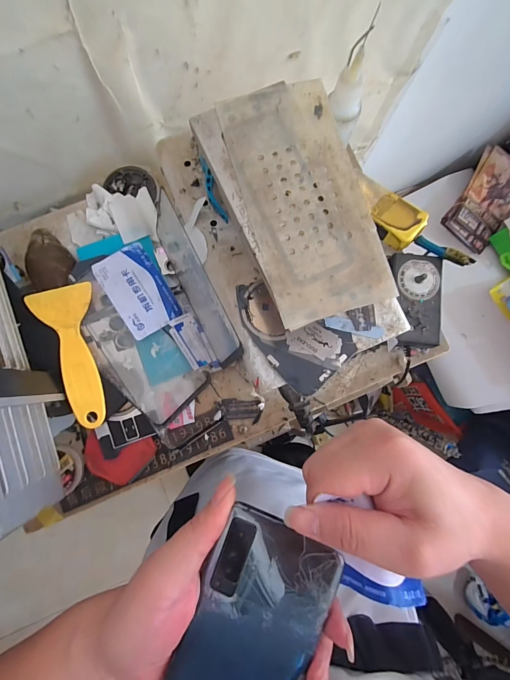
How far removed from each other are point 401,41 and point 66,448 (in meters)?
0.61

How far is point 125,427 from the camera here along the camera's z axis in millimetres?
315

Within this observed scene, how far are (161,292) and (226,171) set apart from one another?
13.8 cm

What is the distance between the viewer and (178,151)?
276 millimetres

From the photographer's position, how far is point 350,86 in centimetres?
27.5

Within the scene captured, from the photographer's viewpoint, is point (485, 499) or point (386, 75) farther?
point (386, 75)

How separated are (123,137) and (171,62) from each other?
94 mm

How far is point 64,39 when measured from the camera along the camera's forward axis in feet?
0.88

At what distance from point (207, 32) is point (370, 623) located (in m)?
0.55

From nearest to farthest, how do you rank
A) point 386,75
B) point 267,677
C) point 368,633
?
point 267,677
point 368,633
point 386,75

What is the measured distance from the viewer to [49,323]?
297 millimetres

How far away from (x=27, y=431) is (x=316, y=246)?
0.25m

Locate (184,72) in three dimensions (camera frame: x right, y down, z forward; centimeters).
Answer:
(-7.2, -27.6, 32.9)

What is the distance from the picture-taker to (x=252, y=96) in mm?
226

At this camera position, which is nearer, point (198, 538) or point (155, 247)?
point (198, 538)

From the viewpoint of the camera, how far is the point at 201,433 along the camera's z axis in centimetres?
32.3

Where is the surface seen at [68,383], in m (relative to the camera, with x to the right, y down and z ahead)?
(-0.173, 0.040, 0.295)

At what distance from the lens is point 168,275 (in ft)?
1.08

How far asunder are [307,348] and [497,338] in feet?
2.50

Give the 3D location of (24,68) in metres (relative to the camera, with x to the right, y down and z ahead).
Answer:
(-0.196, -0.232, 0.272)

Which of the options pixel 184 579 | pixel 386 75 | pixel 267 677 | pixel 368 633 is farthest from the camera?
pixel 386 75

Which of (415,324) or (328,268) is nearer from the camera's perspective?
(328,268)

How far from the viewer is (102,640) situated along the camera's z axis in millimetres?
178
